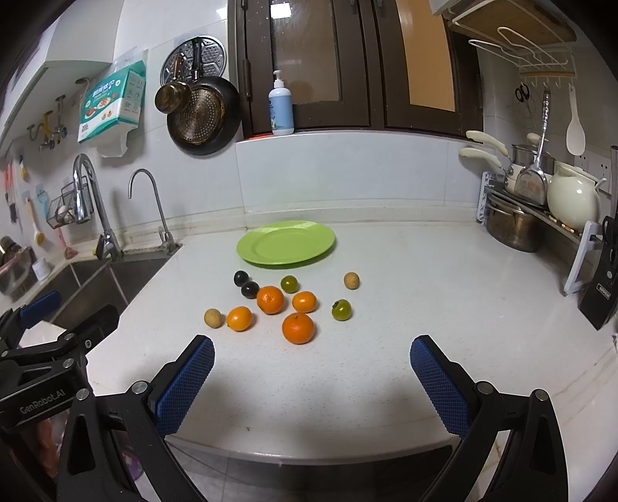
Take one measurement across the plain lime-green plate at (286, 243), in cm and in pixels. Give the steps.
Real size ≈ 21.6 cm
Edges: (236, 251), (336, 238)
Size in pixels = √((336 − 236)² + (251 − 238)²) = 101 px
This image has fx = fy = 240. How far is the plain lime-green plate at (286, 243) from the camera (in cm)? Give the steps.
Depth = focal length × real size / size in pixels = 240 × 21.6 / 101 = 51.3 cm
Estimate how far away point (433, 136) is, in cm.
53.1
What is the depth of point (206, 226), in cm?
65.1
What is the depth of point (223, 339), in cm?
30.0
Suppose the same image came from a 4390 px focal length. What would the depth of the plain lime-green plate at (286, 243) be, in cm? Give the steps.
Depth = focal length × real size / size in pixels = 4390 × 21.6 / 101 = 938.9 cm
